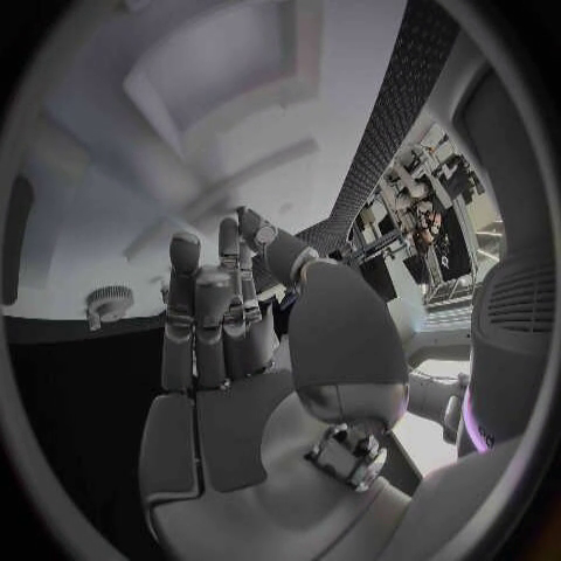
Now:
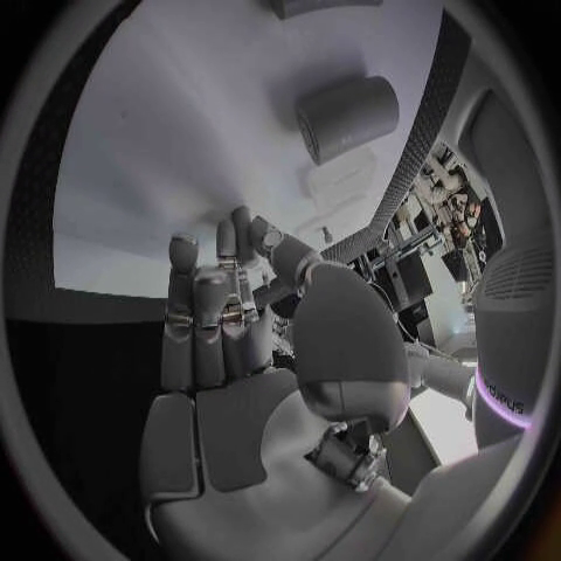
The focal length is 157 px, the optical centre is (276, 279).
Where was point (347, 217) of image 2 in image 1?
[289, 197]
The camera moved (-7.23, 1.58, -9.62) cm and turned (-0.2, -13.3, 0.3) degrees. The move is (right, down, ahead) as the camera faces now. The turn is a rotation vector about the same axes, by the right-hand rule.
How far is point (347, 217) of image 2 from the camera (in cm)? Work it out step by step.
Same point in image 1: (289, 197)
Lens distortion: too large to triangulate
Depth ≈ 23.8 cm
